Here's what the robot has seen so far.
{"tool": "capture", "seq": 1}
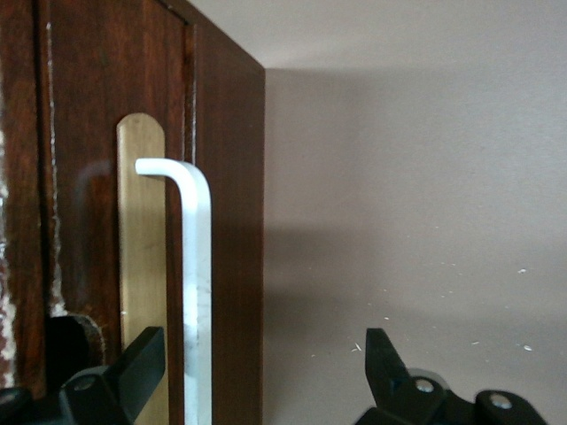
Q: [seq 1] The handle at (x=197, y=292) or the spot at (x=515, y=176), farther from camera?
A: The spot at (x=515, y=176).
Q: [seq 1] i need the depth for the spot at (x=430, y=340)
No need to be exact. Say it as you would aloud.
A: Twenty-six centimetres.
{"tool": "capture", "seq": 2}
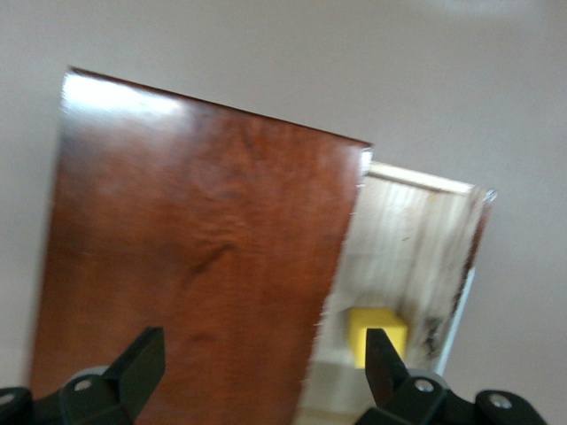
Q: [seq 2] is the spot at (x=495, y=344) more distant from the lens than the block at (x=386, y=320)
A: Yes.
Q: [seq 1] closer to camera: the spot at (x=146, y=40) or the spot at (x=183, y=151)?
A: The spot at (x=146, y=40).
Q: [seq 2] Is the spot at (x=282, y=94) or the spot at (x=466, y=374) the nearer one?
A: The spot at (x=282, y=94).
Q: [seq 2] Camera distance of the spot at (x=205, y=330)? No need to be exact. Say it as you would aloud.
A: Thirty-one centimetres.
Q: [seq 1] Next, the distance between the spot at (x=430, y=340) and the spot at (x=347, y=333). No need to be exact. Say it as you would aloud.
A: Six centimetres.
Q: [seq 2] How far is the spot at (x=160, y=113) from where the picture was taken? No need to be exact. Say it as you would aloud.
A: Twenty-eight centimetres.
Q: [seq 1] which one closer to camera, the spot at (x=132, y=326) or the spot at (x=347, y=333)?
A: The spot at (x=132, y=326).
